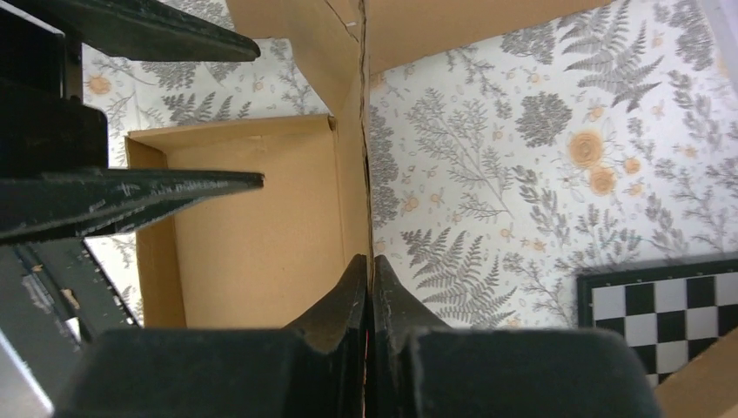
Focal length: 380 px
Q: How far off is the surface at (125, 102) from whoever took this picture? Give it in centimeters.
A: 38.3 cm from the camera.
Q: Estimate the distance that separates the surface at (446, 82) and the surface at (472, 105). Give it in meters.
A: Best guess: 0.037 m.
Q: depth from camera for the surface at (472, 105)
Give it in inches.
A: It's about 15.8 in away.
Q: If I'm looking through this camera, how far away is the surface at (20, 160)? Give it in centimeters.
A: It's about 14.1 cm away.
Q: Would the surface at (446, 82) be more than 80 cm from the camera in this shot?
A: No
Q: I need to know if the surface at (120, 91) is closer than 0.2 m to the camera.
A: No
